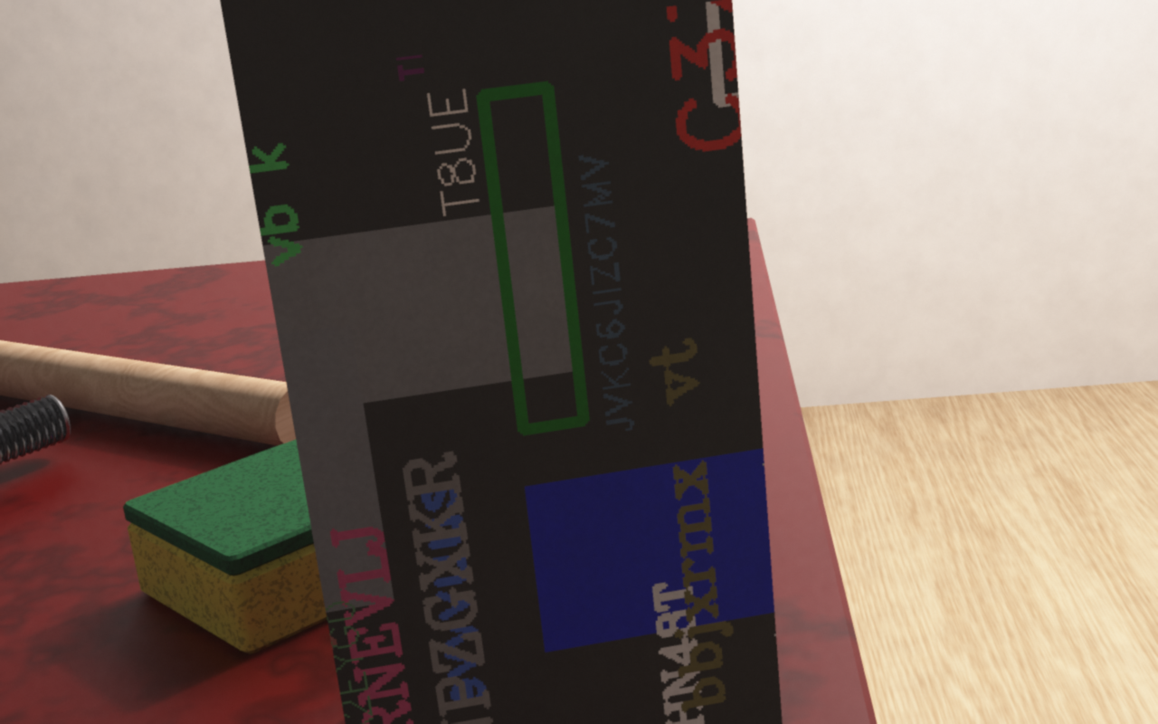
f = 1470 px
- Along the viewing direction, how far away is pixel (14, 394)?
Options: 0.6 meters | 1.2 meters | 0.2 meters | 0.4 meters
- 0.6 meters
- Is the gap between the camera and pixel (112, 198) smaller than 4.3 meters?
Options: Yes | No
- Yes
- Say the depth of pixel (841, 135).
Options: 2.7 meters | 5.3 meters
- 2.7 meters
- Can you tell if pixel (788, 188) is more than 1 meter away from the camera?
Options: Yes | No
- Yes
